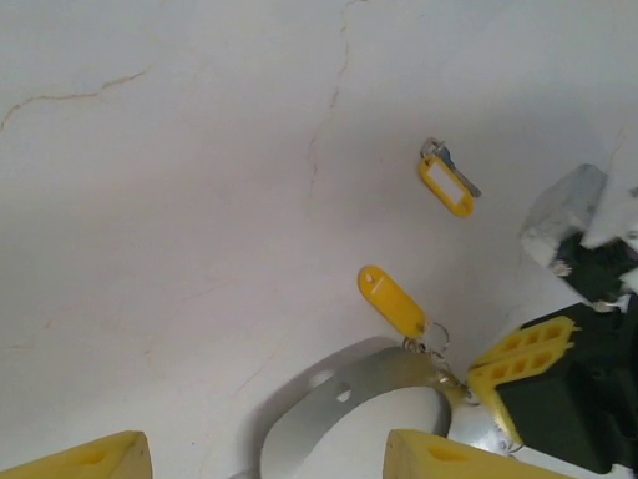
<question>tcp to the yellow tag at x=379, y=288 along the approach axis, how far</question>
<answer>About 17.5cm</answer>
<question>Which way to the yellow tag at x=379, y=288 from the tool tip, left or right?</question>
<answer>Right</answer>
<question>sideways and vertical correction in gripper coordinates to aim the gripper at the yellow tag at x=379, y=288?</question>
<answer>6.4cm to the right / 5.5cm down</answer>
